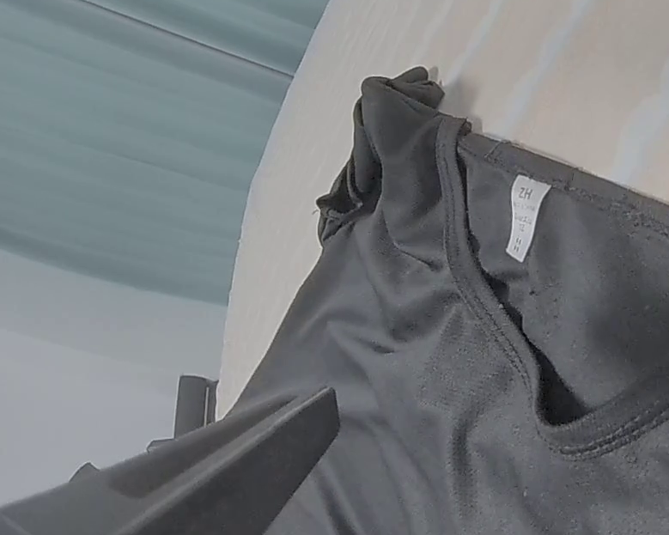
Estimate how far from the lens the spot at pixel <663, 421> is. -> About 9.0 centimetres
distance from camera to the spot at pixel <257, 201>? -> About 130.5 centimetres
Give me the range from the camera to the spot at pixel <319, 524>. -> About 32.3 centimetres
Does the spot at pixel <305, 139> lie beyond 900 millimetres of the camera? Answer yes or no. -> No
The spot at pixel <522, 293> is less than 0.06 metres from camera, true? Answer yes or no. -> No
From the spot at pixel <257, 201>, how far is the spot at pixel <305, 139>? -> About 59.3 centimetres
